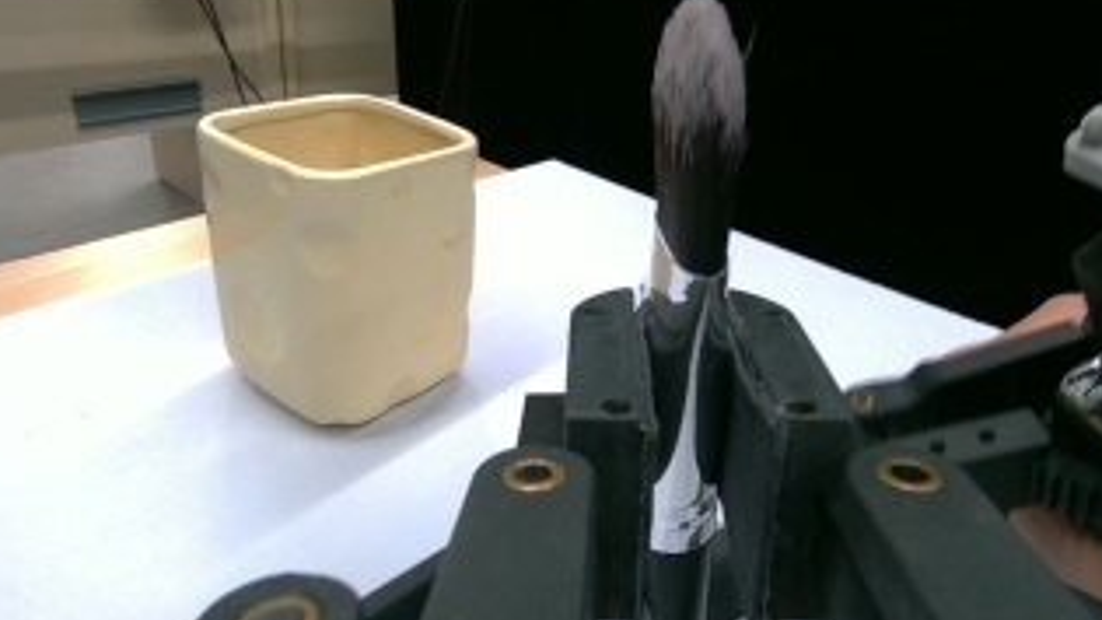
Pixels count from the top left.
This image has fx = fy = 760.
1. If the cup were pushed directly toward the centre of the photo, which way would it move in the image, left or right?
right
2. If you were moving the cup instead, would you move it right or left, as the camera sees it, to put it dead centre?
right
